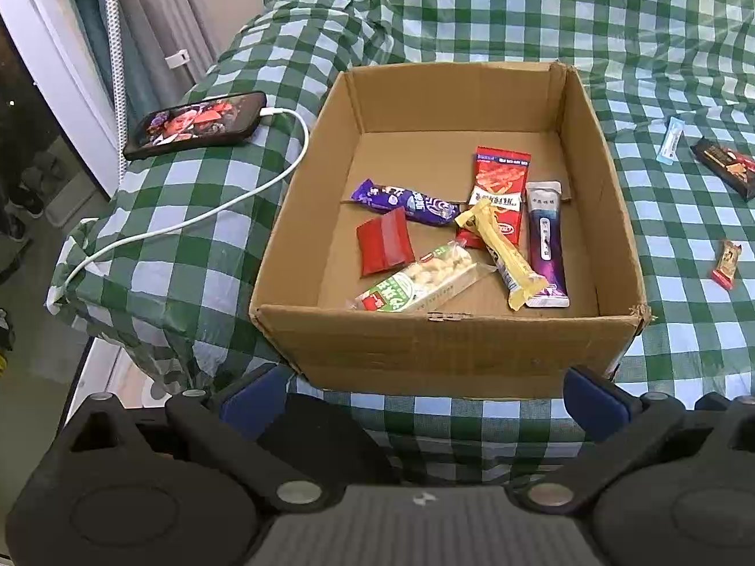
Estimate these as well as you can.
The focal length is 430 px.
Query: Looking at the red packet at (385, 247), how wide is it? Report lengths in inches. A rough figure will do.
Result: 2 inches.
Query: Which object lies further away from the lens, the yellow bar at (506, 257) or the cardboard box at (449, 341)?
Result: The yellow bar.
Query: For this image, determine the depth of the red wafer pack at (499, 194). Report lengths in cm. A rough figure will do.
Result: 46 centimeters.
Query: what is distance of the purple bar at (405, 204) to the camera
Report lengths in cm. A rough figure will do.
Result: 45 centimeters.
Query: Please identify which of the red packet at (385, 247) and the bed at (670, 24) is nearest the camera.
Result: The red packet.
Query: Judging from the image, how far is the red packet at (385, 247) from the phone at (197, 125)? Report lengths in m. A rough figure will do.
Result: 0.23 meters.
